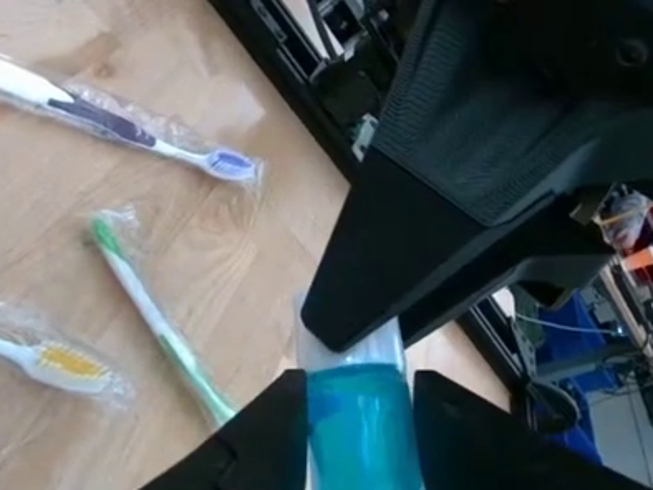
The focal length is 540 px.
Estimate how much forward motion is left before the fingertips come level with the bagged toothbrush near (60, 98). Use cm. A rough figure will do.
About 18 centimetres.
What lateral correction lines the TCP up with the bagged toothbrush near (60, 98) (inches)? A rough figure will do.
Roughly 5 inches to the left for the bagged toothbrush near (60, 98).
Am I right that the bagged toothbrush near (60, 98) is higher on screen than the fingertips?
Yes.
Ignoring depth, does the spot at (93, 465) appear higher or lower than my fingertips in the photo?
In the photo, the spot at (93, 465) appears lower than the fingertips.
